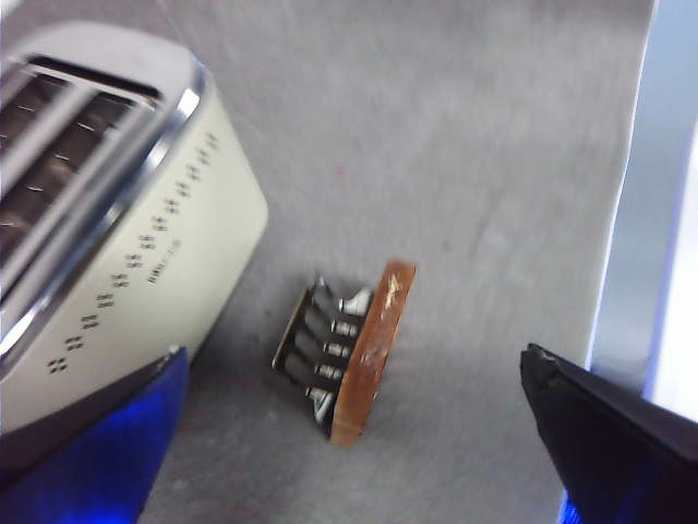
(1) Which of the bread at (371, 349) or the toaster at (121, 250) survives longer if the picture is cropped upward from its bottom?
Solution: the toaster
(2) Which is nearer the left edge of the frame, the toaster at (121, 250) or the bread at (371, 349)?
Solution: the toaster
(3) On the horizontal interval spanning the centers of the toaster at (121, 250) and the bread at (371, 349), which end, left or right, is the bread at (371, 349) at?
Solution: right
